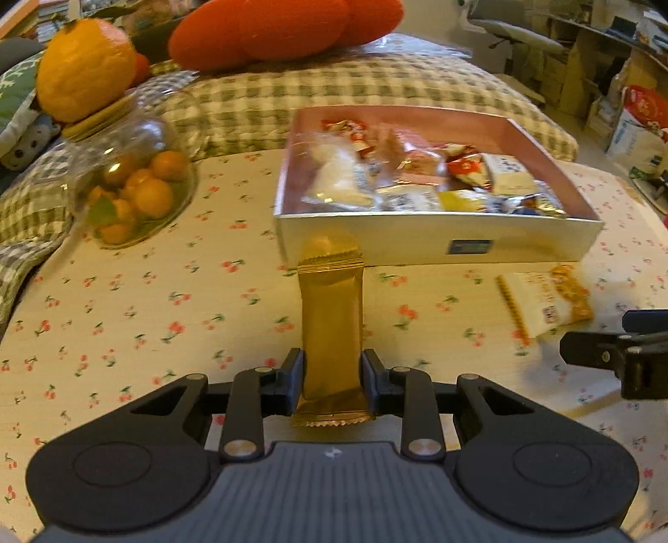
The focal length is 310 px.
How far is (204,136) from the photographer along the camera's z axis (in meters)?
0.311

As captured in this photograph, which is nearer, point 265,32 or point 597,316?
point 597,316

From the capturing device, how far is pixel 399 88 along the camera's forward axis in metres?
0.315

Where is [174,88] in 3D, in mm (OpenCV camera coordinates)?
(-303, -355, 466)

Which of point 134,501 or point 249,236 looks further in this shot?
point 249,236

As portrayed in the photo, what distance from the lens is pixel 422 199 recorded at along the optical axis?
0.234m

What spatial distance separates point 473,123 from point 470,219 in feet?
0.686

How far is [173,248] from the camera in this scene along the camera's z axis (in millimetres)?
237

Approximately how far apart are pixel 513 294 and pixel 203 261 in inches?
8.76

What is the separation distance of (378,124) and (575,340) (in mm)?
279

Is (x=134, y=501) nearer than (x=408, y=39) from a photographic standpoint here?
Yes

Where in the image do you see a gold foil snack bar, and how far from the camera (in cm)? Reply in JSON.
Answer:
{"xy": [331, 321], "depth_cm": 14.4}

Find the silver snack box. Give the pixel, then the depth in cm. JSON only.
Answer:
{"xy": [435, 242], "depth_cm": 19.1}

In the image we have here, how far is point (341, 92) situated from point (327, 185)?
0.598 ft

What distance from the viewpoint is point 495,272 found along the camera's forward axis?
201mm

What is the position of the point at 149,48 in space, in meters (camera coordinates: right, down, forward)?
(-0.448, -0.552, 0.516)

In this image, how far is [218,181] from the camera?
294mm

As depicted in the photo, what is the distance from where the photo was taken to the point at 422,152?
25.8cm

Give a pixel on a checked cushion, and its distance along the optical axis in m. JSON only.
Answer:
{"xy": [334, 95], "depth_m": 0.313}

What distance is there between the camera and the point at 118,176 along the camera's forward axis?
230 millimetres
